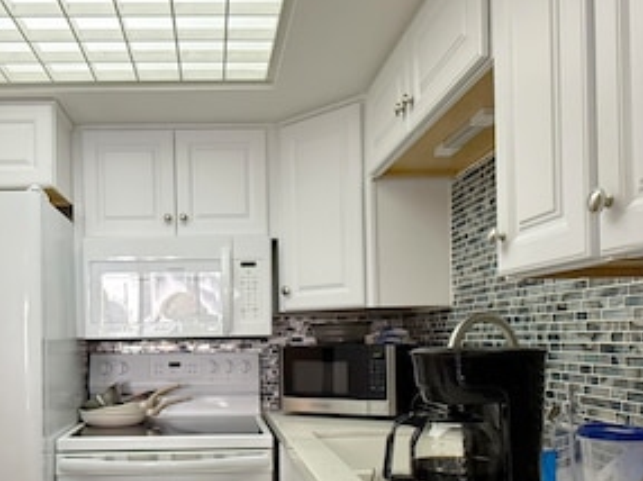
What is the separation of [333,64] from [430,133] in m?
0.48

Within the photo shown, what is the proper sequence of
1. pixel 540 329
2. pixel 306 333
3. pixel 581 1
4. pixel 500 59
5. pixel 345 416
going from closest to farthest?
pixel 581 1, pixel 500 59, pixel 540 329, pixel 345 416, pixel 306 333

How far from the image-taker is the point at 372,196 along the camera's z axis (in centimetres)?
236

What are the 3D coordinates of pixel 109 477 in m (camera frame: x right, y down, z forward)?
(-0.76, 0.85, 1.91)

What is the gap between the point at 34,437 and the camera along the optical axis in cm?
179

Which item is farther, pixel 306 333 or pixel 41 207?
pixel 306 333

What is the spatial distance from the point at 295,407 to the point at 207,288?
0.63m

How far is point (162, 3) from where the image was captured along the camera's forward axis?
173cm

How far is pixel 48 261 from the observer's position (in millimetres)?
2018

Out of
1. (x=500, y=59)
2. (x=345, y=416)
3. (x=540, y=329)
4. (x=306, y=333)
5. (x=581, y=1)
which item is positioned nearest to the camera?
(x=581, y=1)

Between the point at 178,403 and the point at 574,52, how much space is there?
6.97ft

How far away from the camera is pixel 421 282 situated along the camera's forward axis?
2.36 m

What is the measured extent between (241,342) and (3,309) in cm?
116

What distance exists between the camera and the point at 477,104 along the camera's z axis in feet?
5.35

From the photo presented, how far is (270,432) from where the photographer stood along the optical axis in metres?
2.25

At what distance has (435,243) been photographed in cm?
240

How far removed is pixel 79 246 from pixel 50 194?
25cm

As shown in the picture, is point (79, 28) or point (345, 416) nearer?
point (79, 28)

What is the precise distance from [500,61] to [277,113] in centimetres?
139

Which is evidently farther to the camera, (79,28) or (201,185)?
(201,185)

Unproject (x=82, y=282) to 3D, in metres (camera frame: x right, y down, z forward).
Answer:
(-1.03, 0.18, 2.39)

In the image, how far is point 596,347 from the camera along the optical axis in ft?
4.93

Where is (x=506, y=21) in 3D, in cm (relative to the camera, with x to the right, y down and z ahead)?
(33, -39, 126)
